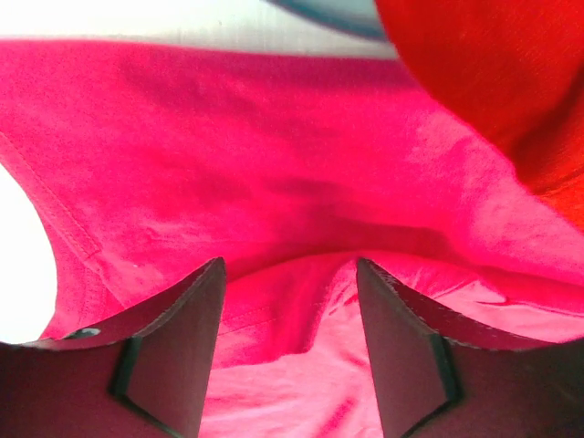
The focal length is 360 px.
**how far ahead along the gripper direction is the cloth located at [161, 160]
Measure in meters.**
approximately 0.043 m

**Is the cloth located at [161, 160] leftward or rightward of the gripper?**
left

